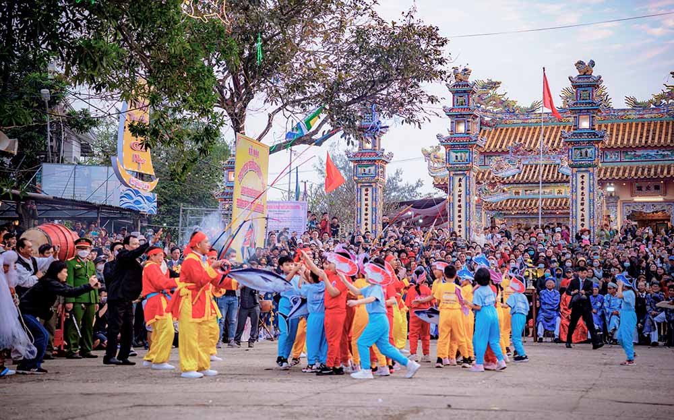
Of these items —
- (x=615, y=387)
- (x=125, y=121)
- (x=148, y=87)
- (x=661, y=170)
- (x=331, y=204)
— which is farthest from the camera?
(x=331, y=204)

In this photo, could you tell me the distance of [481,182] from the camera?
33.6m

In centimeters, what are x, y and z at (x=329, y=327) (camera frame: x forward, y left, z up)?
(1059, 11, -161)

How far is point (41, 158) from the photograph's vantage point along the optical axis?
1100 inches

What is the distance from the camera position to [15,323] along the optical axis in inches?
377

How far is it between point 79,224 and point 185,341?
47.2 feet

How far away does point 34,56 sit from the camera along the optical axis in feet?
35.4

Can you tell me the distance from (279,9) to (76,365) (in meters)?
9.48

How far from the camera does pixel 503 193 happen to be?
32500 millimetres

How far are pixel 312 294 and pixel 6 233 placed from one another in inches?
188

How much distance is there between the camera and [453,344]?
1263cm

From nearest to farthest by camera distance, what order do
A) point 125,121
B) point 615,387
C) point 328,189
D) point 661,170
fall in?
point 615,387 < point 125,121 < point 328,189 < point 661,170

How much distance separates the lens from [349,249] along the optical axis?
63.9 feet

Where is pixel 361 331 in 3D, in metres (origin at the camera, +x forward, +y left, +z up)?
(10.45, -0.33, -1.63)

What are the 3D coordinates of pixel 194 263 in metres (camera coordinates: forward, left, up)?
(10.23, 1.88, -0.71)

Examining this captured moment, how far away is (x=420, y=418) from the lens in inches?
273

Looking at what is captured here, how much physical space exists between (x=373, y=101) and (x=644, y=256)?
853cm

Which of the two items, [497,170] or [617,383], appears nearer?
[617,383]

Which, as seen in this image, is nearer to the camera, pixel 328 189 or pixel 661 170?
pixel 328 189

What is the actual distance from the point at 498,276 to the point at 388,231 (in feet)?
43.4

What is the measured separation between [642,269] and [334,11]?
10.6 metres

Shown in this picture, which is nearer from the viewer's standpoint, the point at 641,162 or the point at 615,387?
the point at 615,387

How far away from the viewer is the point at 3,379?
9.77 meters
